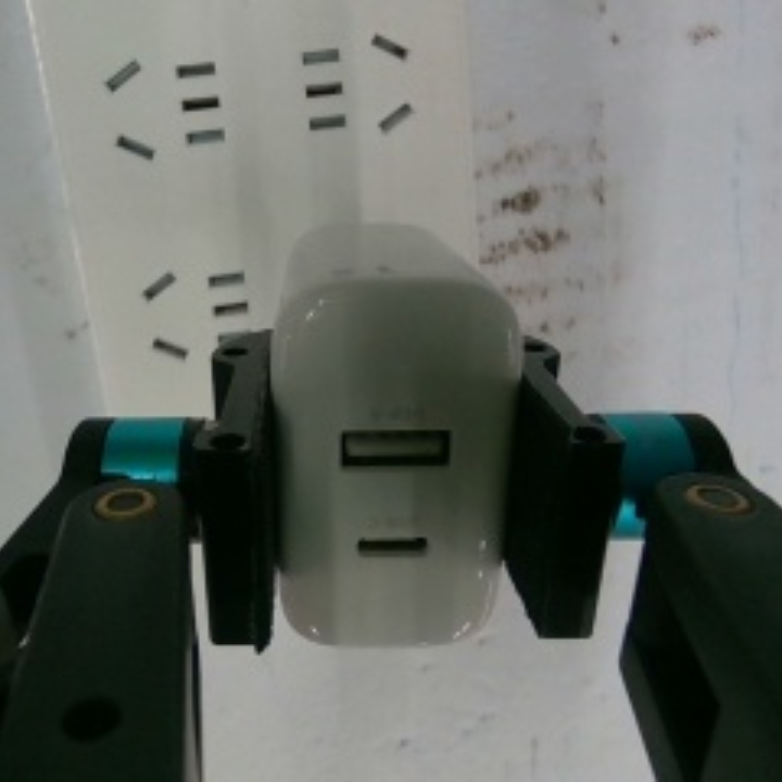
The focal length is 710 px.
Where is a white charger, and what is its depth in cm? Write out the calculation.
Pixel: (399, 347)
Edges: (278, 434), (509, 434)
Size in pixels = 509 - 278 = 231 px
Actual size: about 3.0 cm
Distance = focal length * actual size / size in pixels = 710 * 3.0 / 231 = 9.2 cm
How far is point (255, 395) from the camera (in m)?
0.094
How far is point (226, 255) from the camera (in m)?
0.152
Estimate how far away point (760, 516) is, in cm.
7.0
